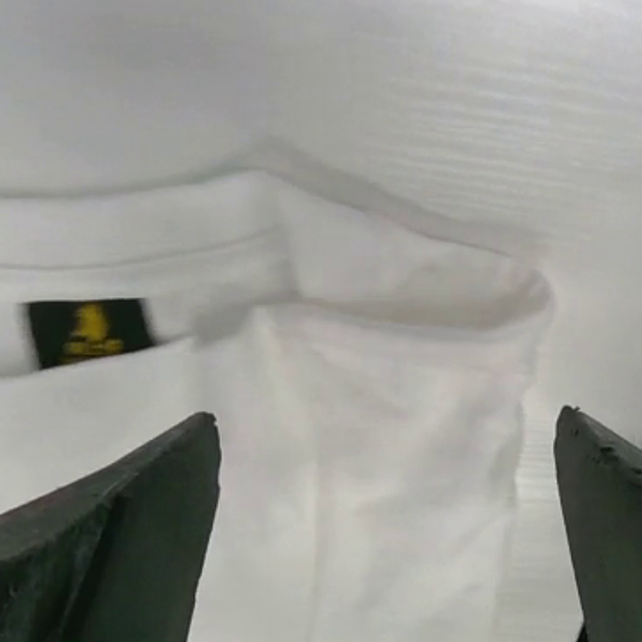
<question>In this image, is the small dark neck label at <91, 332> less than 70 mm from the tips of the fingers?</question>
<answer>no</answer>
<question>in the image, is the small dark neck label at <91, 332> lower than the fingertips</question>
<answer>no</answer>
